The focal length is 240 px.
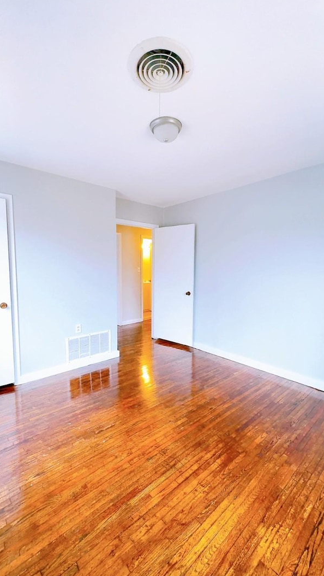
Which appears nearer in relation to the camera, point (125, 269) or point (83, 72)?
point (83, 72)

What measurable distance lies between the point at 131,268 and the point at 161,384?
328cm

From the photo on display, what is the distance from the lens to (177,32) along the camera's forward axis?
1.10m

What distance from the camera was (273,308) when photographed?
116 inches

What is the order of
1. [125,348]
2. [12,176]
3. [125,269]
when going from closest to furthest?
[12,176] < [125,348] < [125,269]

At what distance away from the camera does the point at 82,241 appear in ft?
10.1

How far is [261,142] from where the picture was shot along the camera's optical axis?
6.73ft

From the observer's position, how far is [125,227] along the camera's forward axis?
5317mm

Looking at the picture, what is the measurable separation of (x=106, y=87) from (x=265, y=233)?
230 cm

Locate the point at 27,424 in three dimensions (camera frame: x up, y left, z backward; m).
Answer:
(-1.16, 1.15, -2.04)

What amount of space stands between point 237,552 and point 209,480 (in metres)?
0.38

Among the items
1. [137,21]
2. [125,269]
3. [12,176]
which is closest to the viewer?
[137,21]

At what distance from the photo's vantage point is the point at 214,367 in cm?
317

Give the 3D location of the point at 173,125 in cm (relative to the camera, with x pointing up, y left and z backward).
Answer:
(115, -8, -168)

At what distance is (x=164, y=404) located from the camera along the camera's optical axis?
232 cm

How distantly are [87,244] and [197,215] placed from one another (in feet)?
5.87

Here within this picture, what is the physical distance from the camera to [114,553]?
1.12 m

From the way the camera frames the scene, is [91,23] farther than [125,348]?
No

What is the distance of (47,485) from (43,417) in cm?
75

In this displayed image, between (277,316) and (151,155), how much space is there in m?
2.32

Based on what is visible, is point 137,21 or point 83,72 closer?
point 137,21

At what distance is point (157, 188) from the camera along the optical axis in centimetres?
328

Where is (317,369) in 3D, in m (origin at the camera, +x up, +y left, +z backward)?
(-0.90, -1.72, -2.61)
